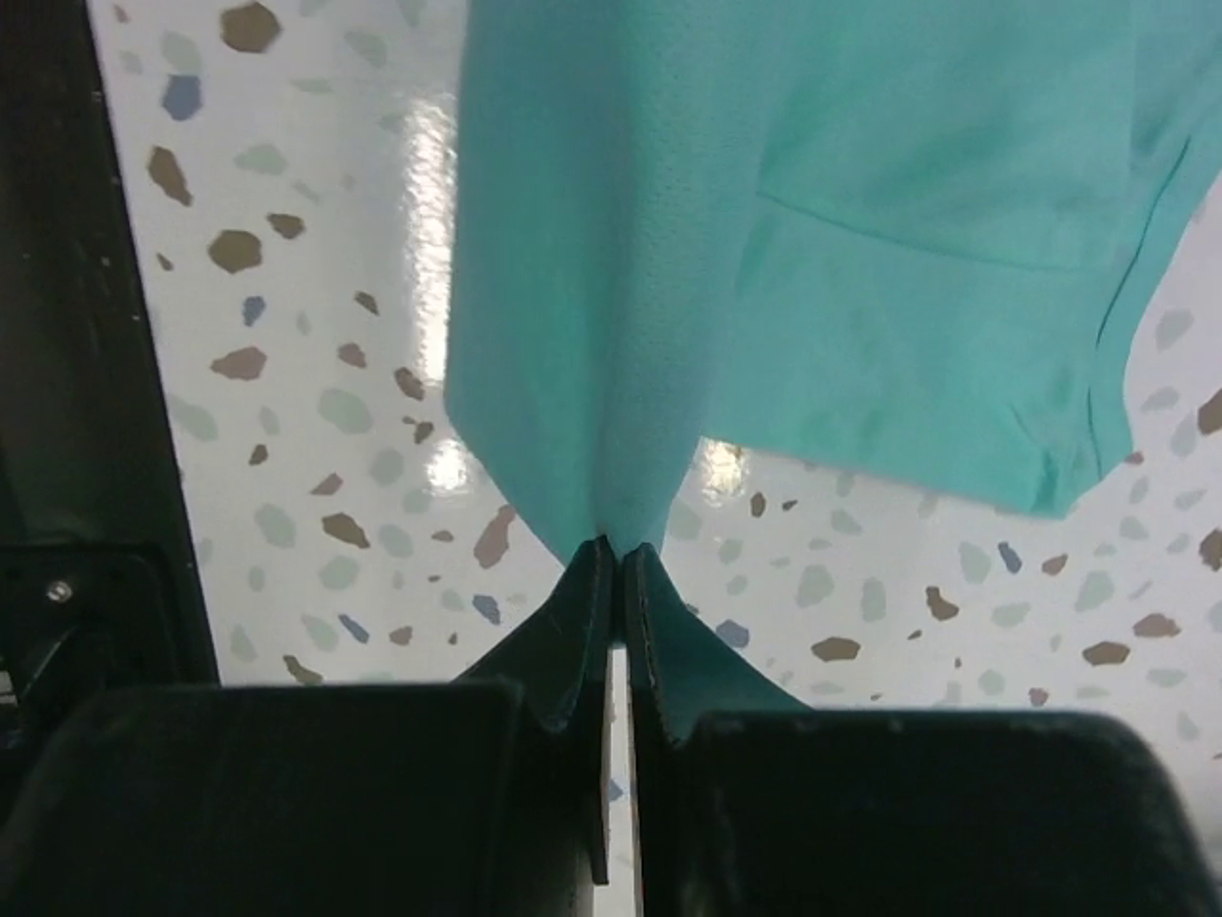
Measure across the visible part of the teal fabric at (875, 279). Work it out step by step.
True size ≈ 25.3 cm
Edge pixels: (453, 279), (1158, 279)
Apparent size = 1158 - 453 = 705 px
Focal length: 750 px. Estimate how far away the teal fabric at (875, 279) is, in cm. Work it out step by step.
Distance = focal length · true size / apparent size = 750 · 25.3 / 705 = 26.9 cm
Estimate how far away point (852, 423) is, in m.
0.287
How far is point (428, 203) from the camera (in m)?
0.257
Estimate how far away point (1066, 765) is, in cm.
3.2
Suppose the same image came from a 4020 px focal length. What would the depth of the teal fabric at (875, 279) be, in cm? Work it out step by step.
Distance = focal length · true size / apparent size = 4020 · 25.3 / 705 = 144.3 cm
